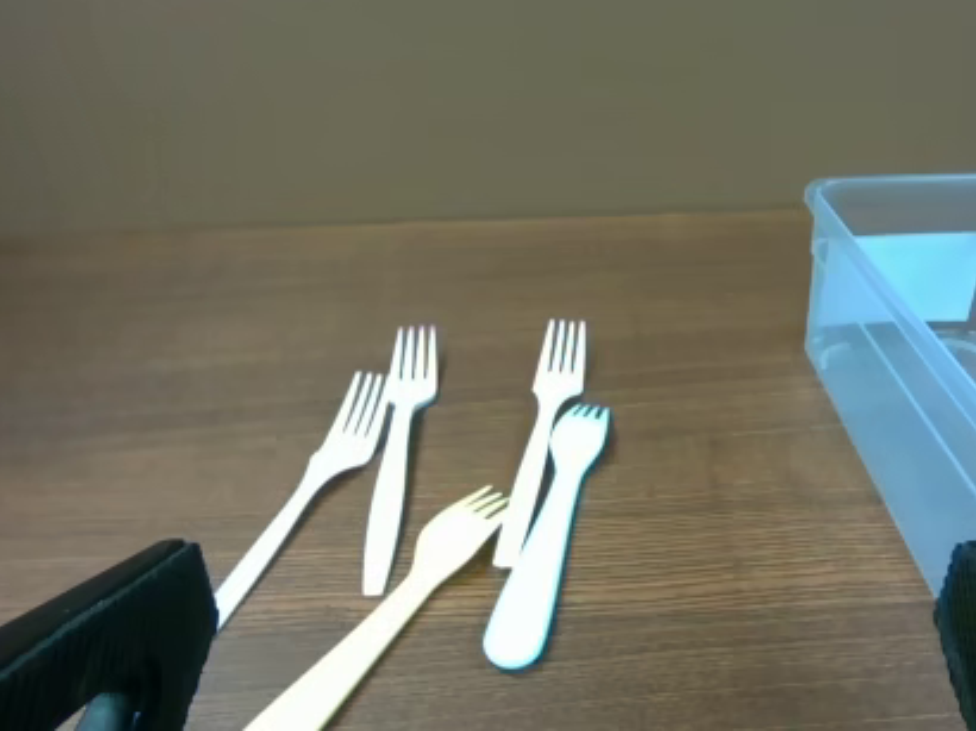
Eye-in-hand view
Question: How far is the white plastic fork located at (346, 453) from where the fingertips are in metres? Reply in plain English.
Answer: The gap between the jaw tips and the white plastic fork located at (346, 453) is about 0.307 m.

